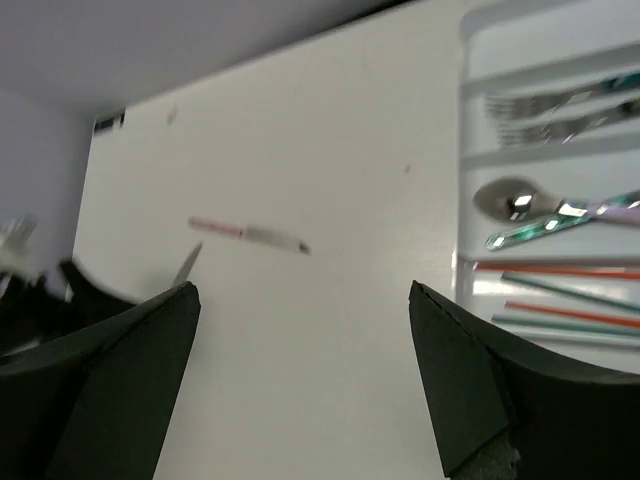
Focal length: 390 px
Q1. i need the depth for the pink-handled knife near (249, 233)
No need to be exact. Tell me briefly.
A1. Its depth is about 559 millimetres.

Q2. i need the depth for the surface at (124, 185)
No need to be exact. Tell me briefly.
A2. Its depth is about 754 millimetres.

Q3. i need the depth for the surface at (100, 151)
No need to be exact. Tell me briefly.
A3. Its depth is about 829 millimetres.

Q4. i need the depth for the surface at (431, 381)
No need to be exact. Tell me briefly.
A4. Its depth is about 120 millimetres.

Q5. i need the depth for the white tray near (464, 110)
No need to be exact. Tell me briefly.
A5. Its depth is about 424 millimetres.

